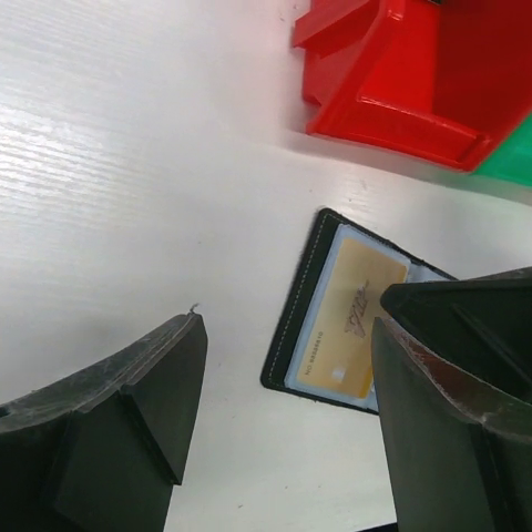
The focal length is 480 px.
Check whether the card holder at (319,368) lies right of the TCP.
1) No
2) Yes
2)
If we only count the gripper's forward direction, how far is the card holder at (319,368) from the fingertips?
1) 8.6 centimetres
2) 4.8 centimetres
2)
